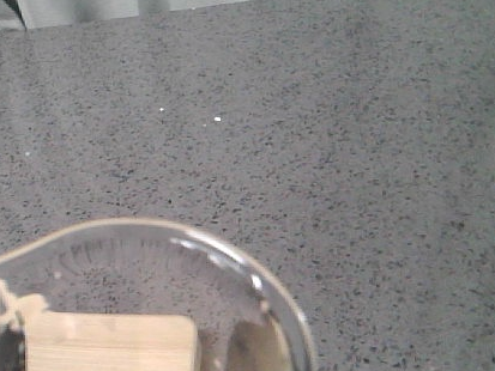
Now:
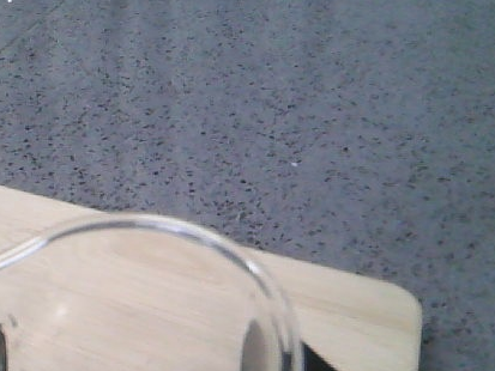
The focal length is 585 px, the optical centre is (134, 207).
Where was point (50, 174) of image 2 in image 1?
out of view
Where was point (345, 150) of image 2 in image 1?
[169, 202]
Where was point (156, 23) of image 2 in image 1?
[22, 114]
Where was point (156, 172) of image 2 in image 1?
hidden
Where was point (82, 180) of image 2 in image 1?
out of view
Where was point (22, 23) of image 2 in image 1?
out of view
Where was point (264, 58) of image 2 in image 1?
[108, 129]
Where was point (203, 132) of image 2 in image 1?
[67, 212]
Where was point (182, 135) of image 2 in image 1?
[52, 219]
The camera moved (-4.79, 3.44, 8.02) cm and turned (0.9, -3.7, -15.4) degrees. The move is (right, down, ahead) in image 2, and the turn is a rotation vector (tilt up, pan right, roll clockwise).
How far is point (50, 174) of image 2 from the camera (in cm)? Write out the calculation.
Same point in image 1: out of view, so can't triangulate
Depth ≈ 24.1 cm
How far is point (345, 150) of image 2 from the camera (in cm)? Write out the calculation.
Same point in image 1: (169, 202)
Lens distortion: small
Without the rotation = (169, 202) rotated by (-0.9, 3.7, 15.4) degrees = (206, 226)
Parallax in x = 206 - 345 = -139 px
Pixels from centre = 206 - 134 = 72 px
Depth = (focal length × move right - pixels from centre × move ahead) / parallax = (585 × (-4.79) - 72 × 8.02) / (-139) = (-2802.15 - 577.44) / (-139) = -3379.59 / (-139) = 24.3 cm
